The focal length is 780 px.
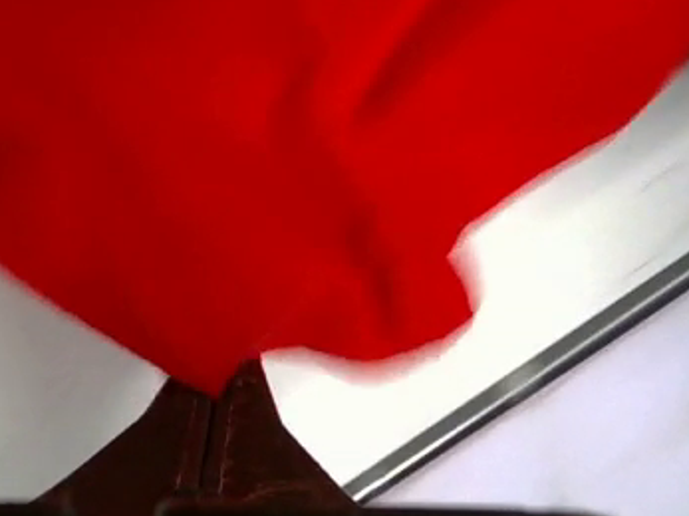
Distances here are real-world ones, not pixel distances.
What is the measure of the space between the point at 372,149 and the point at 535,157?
0.048 meters

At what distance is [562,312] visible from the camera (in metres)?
0.290

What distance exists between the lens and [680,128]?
276 millimetres

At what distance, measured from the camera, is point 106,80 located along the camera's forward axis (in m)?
0.160

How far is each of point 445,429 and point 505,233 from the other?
3.09 inches

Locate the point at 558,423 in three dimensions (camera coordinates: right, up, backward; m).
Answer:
(0.084, -0.066, -0.317)

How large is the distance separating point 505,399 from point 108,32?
0.663ft

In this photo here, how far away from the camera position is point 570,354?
304 millimetres

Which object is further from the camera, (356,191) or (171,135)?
(356,191)

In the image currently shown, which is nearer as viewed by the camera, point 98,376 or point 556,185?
point 98,376

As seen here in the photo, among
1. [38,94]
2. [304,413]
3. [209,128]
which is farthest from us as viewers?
[304,413]

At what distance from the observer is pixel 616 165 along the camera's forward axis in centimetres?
26.8

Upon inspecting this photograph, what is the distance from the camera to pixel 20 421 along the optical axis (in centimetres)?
19.4

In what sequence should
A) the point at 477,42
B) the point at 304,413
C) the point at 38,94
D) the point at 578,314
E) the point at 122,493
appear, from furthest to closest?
the point at 578,314
the point at 304,413
the point at 477,42
the point at 38,94
the point at 122,493

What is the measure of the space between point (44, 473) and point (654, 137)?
0.718 feet

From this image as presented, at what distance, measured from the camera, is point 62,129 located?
0.521 feet

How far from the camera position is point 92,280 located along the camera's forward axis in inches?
6.77

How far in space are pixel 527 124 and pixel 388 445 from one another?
0.406 ft

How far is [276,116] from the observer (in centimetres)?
18.2

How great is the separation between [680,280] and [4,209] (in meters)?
0.256

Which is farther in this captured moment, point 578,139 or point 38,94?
point 578,139

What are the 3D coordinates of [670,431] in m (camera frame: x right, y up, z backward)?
(0.146, -0.079, -0.368)

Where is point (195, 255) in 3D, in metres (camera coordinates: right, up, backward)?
(-0.034, 0.001, -0.177)
